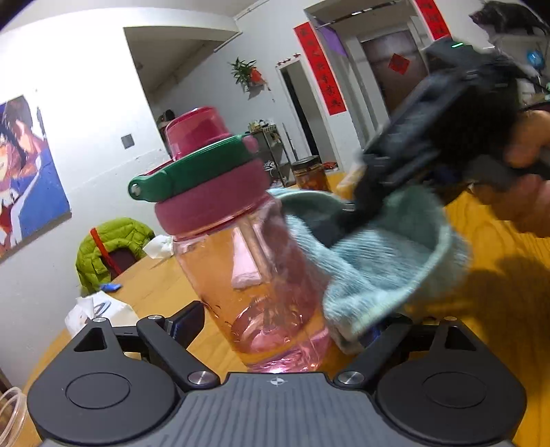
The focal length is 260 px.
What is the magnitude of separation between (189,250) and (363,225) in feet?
0.315

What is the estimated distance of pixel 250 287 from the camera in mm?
115

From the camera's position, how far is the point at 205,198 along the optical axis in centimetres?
9.8

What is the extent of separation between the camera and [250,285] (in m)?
0.115

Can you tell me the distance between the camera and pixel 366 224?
14.3 centimetres

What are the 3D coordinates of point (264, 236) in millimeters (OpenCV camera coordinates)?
(-6, -1, 111)

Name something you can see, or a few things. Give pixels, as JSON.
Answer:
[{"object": "green jacket", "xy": [110, 248]}, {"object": "jar", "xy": [309, 172]}, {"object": "wooden table", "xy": [505, 303]}, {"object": "cloth", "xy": [371, 261]}, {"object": "clear pink bottle", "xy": [254, 275]}, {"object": "tissue pack", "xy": [100, 309]}]

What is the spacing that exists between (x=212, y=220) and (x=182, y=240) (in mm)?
19

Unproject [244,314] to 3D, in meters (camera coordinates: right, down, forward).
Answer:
(-0.016, 0.037, 0.120)

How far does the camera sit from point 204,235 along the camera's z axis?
10.4 centimetres

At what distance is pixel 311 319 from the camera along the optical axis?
133mm

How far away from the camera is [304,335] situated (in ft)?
0.430

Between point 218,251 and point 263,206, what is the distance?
2.7 centimetres

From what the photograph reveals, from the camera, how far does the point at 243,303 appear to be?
118mm
